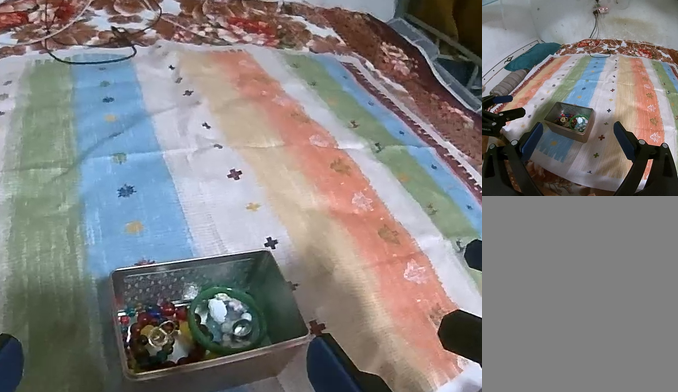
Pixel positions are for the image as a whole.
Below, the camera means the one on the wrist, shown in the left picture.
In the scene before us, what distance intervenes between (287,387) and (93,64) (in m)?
0.668

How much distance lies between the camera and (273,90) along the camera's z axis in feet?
2.306

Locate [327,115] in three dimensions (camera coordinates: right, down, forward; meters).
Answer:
(0.175, -0.161, 0.681)

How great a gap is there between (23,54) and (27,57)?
0.056ft

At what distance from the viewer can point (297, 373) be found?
283 millimetres

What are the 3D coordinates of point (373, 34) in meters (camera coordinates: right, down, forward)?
(0.493, -0.572, 1.106)

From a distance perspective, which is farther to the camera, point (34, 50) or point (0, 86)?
point (34, 50)

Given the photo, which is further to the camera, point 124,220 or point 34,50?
point 34,50

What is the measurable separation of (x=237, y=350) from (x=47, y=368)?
0.163 meters

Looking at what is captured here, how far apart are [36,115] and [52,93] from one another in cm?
7.7

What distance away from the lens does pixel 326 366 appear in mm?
98

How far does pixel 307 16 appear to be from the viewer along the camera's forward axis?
3.474ft

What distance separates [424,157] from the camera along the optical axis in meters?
0.678

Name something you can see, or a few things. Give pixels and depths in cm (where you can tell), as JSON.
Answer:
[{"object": "small open metal tin", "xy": [279, 356], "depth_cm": 24.9}, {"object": "striped cloth", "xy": [216, 149], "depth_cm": 49.9}, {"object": "floral bedspread", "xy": [473, 121]}, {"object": "green bangle", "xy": [201, 324]}]

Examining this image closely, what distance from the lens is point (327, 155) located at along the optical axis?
0.564 metres

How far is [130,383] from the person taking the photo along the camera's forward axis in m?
0.198

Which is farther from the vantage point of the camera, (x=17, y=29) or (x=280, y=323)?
(x=17, y=29)

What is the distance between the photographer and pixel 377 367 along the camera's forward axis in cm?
30.2
